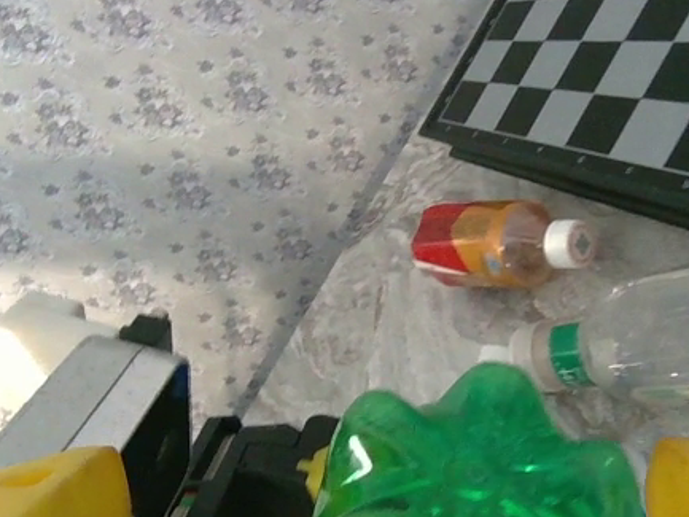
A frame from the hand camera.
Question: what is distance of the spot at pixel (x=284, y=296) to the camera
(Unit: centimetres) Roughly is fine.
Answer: Around 72 centimetres.

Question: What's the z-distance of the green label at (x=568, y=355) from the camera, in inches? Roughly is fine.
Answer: Roughly 13 inches from the viewpoint.

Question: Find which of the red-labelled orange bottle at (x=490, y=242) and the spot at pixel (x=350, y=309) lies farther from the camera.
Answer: The spot at pixel (x=350, y=309) sits farther back.

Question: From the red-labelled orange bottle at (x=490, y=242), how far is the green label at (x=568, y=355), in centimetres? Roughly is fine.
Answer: Just about 10 centimetres.

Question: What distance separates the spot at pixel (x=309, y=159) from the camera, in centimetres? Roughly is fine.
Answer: The depth is 67 centimetres.

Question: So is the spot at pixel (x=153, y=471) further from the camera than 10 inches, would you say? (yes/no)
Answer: no

